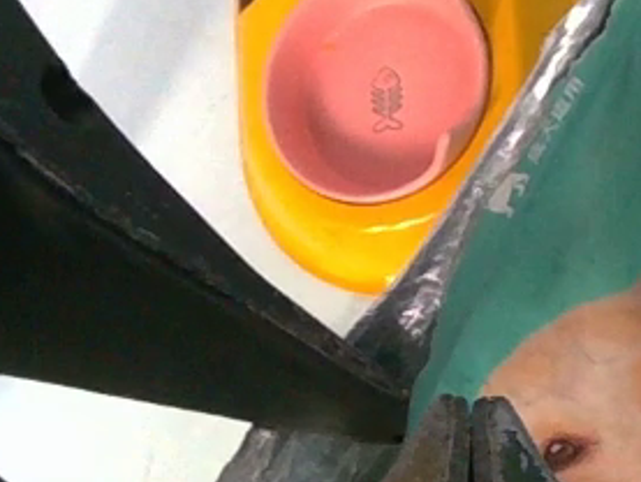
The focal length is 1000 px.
Q1. Tell me the distance from the viewpoint to the spot at x=450, y=154. Use a full sentence.
A1. The camera depth at the spot at x=450, y=154 is 49.6 centimetres.

Q2. Along the viewing direction, how far away is the spot at x=269, y=302? Use a full sentence.
A2. Relative to the camera, the spot at x=269, y=302 sits at a depth of 15.8 centimetres.

Q3. distance camera the spot at x=12, y=22
Use a full sentence.
A3. Seen from the camera, the spot at x=12, y=22 lies at a depth of 14.0 centimetres.

Q4. what is distance between the spot at x=450, y=154 and the spot at x=77, y=209
Use a full sentence.
A4. The spot at x=450, y=154 and the spot at x=77, y=209 are 36.7 centimetres apart.

